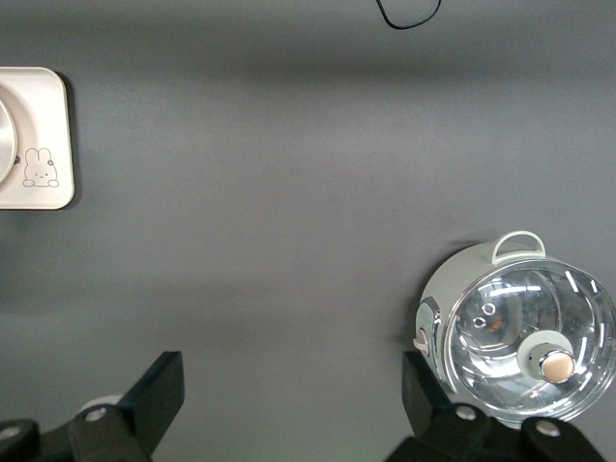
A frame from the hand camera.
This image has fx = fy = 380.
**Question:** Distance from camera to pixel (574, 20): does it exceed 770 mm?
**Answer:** No

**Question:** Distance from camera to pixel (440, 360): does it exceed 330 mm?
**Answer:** Yes

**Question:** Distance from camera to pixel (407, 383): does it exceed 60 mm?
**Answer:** Yes

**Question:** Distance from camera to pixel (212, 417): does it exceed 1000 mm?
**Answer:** No

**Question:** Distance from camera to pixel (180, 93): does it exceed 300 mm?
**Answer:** Yes

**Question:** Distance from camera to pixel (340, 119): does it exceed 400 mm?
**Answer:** Yes

